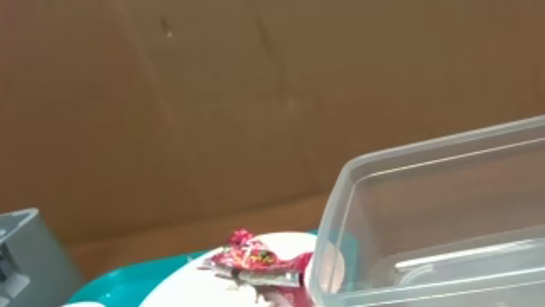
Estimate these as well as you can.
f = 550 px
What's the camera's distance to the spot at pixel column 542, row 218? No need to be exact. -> I'd estimate 16 in.
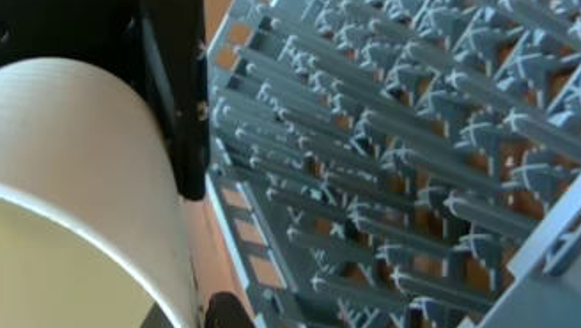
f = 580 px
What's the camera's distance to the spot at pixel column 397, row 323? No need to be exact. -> I'd estimate 17 in.
